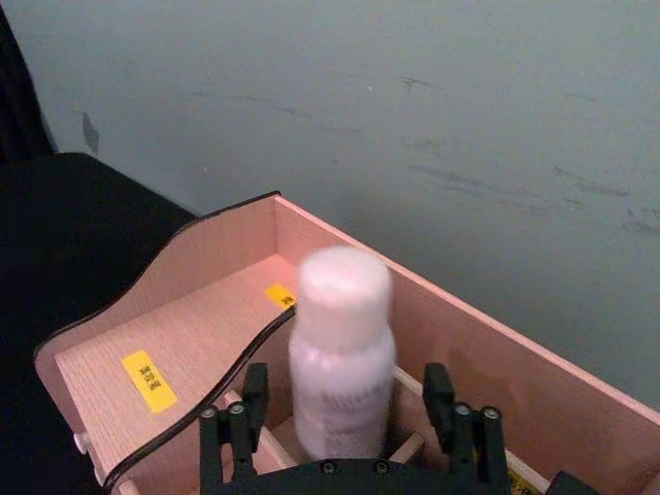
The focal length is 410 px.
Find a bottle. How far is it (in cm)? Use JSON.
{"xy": [342, 353], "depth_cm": 14.7}
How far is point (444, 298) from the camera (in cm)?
22.1
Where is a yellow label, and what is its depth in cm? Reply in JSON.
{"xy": [140, 368], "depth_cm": 24.3}
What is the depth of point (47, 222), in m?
0.541
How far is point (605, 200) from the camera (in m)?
0.233
